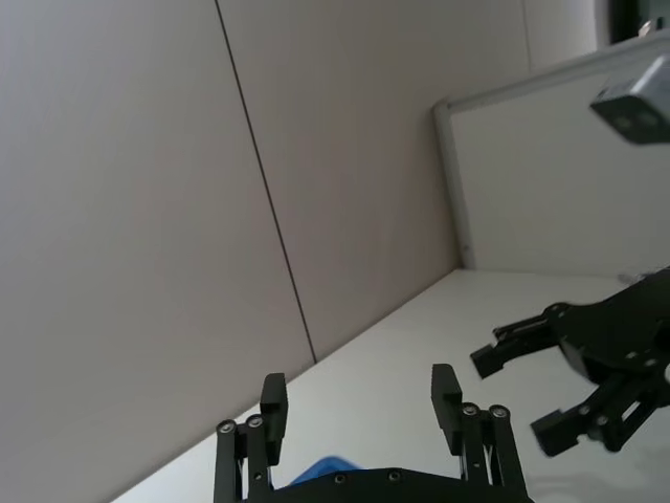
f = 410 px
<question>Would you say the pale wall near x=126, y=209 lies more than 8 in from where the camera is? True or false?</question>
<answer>True.</answer>
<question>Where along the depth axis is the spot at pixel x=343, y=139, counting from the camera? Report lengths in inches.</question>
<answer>25.8 in.</answer>
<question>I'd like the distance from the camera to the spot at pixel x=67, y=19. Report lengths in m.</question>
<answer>0.409 m.</answer>
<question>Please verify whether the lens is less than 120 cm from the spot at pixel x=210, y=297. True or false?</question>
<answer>True.</answer>
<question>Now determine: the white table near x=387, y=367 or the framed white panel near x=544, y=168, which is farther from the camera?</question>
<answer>The framed white panel.</answer>
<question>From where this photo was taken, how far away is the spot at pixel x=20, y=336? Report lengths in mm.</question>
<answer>390 mm.</answer>
